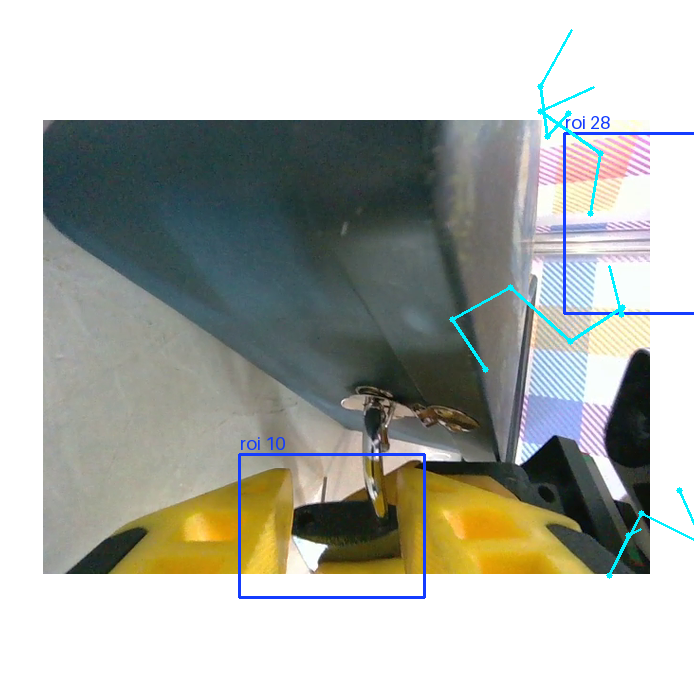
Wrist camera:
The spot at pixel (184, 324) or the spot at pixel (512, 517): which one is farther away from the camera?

spot at pixel (184, 324)

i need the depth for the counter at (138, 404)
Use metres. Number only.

0.089

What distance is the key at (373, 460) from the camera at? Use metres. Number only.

0.100

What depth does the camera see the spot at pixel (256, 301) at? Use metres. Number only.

0.074

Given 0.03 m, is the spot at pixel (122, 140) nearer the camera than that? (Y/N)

N

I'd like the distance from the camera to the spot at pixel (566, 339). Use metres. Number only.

0.687

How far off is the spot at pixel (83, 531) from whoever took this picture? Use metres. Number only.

0.081

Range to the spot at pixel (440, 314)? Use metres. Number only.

0.057

